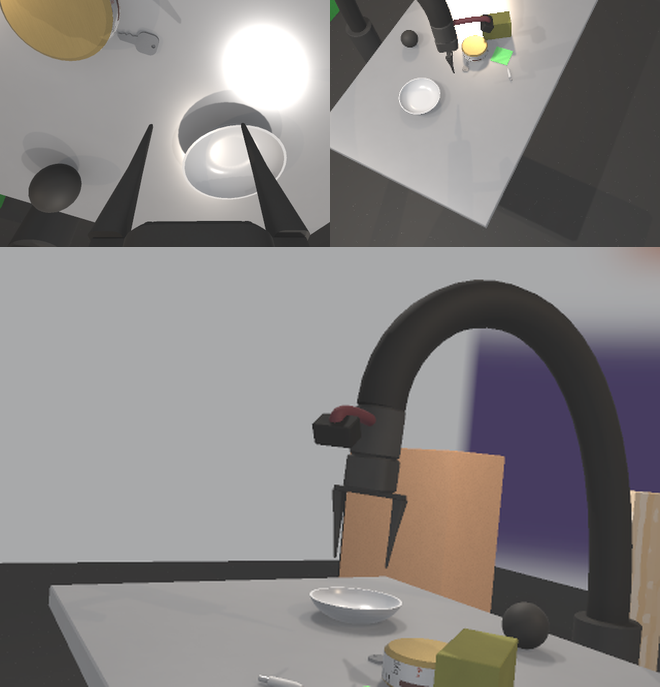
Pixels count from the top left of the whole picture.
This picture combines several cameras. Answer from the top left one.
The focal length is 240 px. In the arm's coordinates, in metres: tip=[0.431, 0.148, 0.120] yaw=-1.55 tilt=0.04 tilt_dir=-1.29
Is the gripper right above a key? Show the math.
Key: pixel (142, 41)
Spot straight below the gripper: (192, 68)
Gap right in the image ≈ -0.048 m
Gap up in the image ≈ 0.031 m
Image right, in the arm's axes = (cos(yaw), sin(yaw)) = (cos(-1.55), sin(-1.55)) = (0.021, -1.000)
Image up, in the arm's axes = (-sin(yaw), cos(yaw)) = (1.000, 0.021)
Move = gap right · image right + gap up · image up = -0.048 · (0.021, -1.000) + 0.031 · (1.000, 0.021) = (0.030, 0.049) m
Goal = tip + move = (0.431, 0.148) + (0.030, 0.049) = (0.461, 0.197) m
Length of the move = √(0.030² + 0.049²) = 0.057 m
Lined up (within 0.02 m)? 0.057 ≥ 0.02, so no
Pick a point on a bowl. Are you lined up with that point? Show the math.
Bowl: pixel (229, 161)
Spot straight below the gripper: (192, 68)
Gap right in the image ≈ 0.046 m
Gap up in the image ≈ -0.135 m
Image right, in the arm's axes = (cos(yaw), sin(yaw)) = (cos(-1.55), sin(-1.55)) = (0.021, -1.000)
Image up, in the arm's axes = (-sin(yaw), cos(yaw)) = (1.000, 0.021)
Move = gap right · image right + gap up · image up = 0.046 · (0.021, -1.000) + (-0.135) · (1.000, 0.021) = (-0.134, -0.049) m
Goal = tip + move = (0.431, 0.148) + (-0.134, -0.049) = (0.297, 0.099) m
Length of the move = √((-0.134)² + (-0.049)²) = 0.143 m
Lined up (within 0.02 m)? 0.143 ≥ 0.02, so no
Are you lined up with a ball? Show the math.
Ball: pixel (55, 188)
Spot straight below the gripper: (192, 68)
Gap right in the image ≈ -0.161 m
Gap up in the image ≈ -0.123 m
Image right, in the arm's axes = (cos(yaw), sin(yaw)) = (cos(-1.55), sin(-1.55)) = (0.021, -1.000)
Image up, in the arm's axes = (-sin(yaw), cos(yaw)) = (1.000, 0.021)
Move = gap right · image right + gap up · image up = -0.161 · (0.021, -1.000) + (-0.123) · (1.000, 0.021) = (-0.126, 0.158) m
Goal = tip + move = (0.431, 0.148) + (-0.126, 0.158) = (0.305, 0.306) m
Length of the move = √((-0.126)² + 0.158²) = 0.202 m
Lined up (within 0.02 m)? 0.202 ≥ 0.02, so no
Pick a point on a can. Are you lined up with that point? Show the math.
Can: pixel (58, 2)
Spot straight below the gripper: (192, 68)
Gap right in the image ≈ -0.101 m
Gap up in the image ≈ 0.073 m
Image right, in the arm's axes = (cos(yaw), sin(yaw)) = (cos(-1.55), sin(-1.55)) = (0.021, -1.000)
Image up, in the arm's axes = (-sin(yaw), cos(yaw)) = (1.000, 0.021)
Move = gap right · image right + gap up · image up = -0.101 · (0.021, -1.000) + 0.073 · (1.000, 0.021) = (0.071, 0.103) m
Goal = tip + move = (0.431, 0.148) + (0.071, 0.103) = (0.502, 0.251) m
Length of the move = √(0.071² + 0.103²) = 0.125 m
Lined up (within 0.02 m)? 0.125 ≥ 0.02, so no
